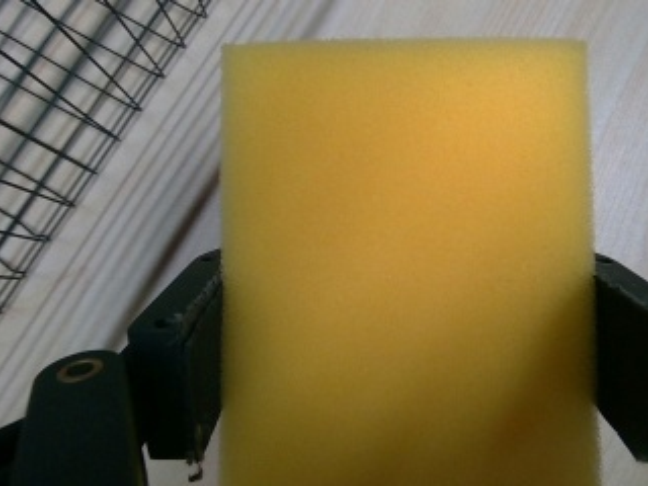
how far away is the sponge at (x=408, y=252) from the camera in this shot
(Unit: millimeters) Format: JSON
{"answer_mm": 75}

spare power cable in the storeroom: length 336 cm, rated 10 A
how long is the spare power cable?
336 cm

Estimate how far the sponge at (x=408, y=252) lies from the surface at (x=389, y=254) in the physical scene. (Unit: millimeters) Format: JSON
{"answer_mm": 3}

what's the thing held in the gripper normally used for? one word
Cleaning

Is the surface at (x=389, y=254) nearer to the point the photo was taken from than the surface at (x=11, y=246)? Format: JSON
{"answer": true}

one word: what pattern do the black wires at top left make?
Grid

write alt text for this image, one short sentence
A yellow sponge held between two black gripper fingers above a pale surface with a black wire mesh at top left.

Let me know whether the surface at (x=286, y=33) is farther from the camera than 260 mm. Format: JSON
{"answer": false}

